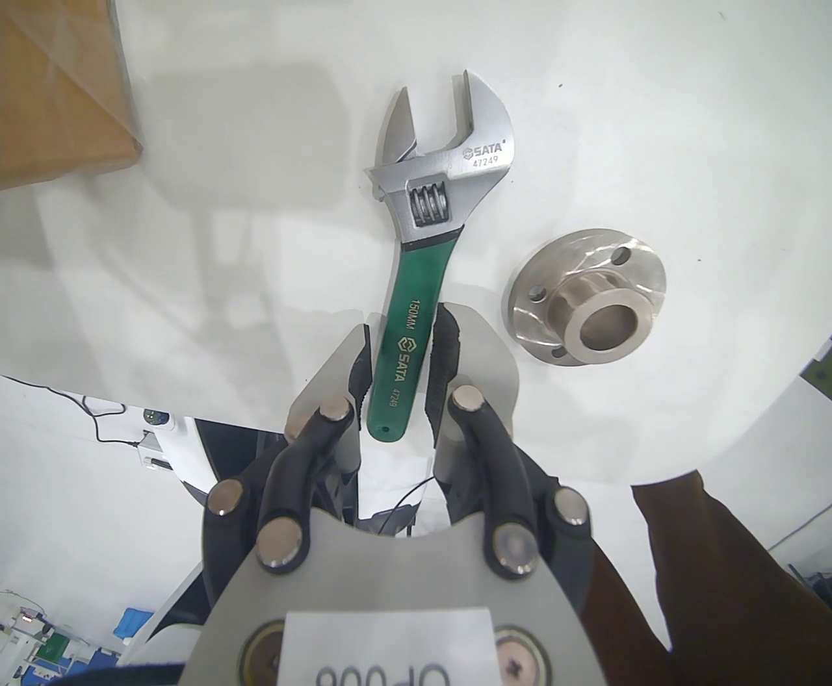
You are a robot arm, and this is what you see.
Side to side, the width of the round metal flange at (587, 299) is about 2.2 inches.
